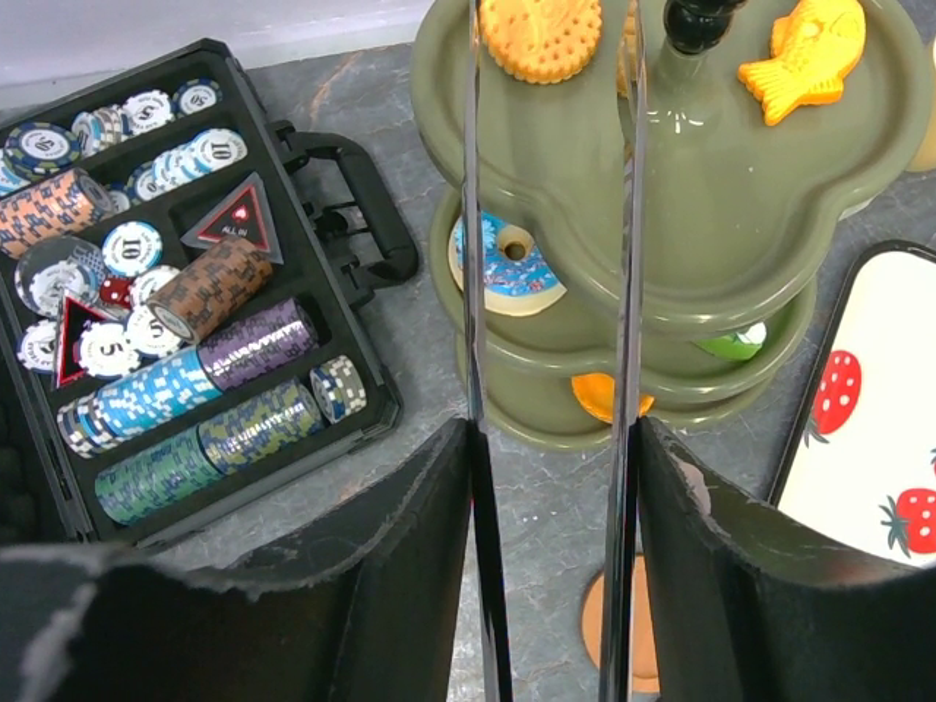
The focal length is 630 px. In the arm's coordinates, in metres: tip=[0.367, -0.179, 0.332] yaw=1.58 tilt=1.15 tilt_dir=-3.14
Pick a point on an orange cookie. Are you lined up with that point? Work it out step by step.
Orange cookie: pixel (540, 32)
Where the gripper would land if lowered vertically: (552, 496)
Gap right in the picture ≈ -0.004 m
Gap up in the picture ≈ 0.162 m
Picture right, in the arm's axes = (cos(yaw), sin(yaw)) = (cos(1.58), sin(1.58)) = (-0.009, 1.000)
Picture up, in the arm's axes = (-sin(yaw), cos(yaw)) = (-1.000, -0.009)
Move = gap right × picture right + gap up × picture up = -0.004 × (-0.009, 1.000) + 0.162 × (-1.000, -0.009) = (-0.162, -0.005) m
New position = tip + move = (0.367, -0.179) + (-0.162, -0.005) = (0.205, -0.184) m
Length of the move = √((-0.162)² + (-0.005)²) = 0.162 m
Lined up (within 0.02 m)? 0.162 ≥ 0.02, so no
